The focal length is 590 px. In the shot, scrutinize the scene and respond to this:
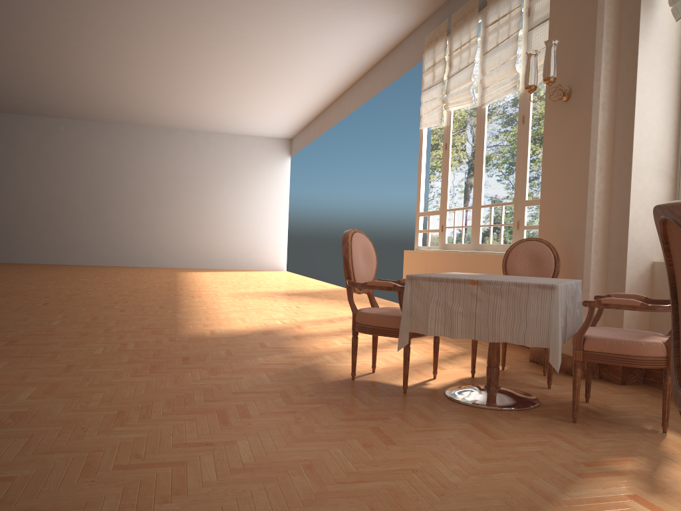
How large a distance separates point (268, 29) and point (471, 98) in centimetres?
382

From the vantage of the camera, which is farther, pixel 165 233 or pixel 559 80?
pixel 165 233

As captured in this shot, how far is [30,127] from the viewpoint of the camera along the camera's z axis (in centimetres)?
1596

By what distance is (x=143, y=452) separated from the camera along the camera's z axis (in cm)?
224

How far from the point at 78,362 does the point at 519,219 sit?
3.97 meters

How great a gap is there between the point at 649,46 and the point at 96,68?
33.6 ft

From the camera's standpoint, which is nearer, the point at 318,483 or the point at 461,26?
the point at 318,483

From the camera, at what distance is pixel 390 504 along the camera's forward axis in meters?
1.88

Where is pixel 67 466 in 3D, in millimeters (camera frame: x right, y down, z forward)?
(-960, 718, 2075)

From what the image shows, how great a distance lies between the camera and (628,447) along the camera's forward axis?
2542mm

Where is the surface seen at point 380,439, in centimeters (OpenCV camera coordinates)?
(17, 75, 251)

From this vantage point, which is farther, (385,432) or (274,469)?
(385,432)

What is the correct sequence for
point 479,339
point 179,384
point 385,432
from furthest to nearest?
point 179,384, point 479,339, point 385,432

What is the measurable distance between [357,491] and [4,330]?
13.5 feet

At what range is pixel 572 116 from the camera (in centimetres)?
409

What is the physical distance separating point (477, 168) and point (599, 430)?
4.05 m

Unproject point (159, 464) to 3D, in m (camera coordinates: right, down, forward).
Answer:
(-0.66, 0.73, 2.14)

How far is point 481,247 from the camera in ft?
20.5

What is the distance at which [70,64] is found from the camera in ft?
36.2

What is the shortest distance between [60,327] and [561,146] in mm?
4383

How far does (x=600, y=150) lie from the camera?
12.7ft

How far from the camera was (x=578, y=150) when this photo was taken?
4.02 meters

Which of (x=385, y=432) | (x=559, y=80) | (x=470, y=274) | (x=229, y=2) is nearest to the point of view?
(x=385, y=432)
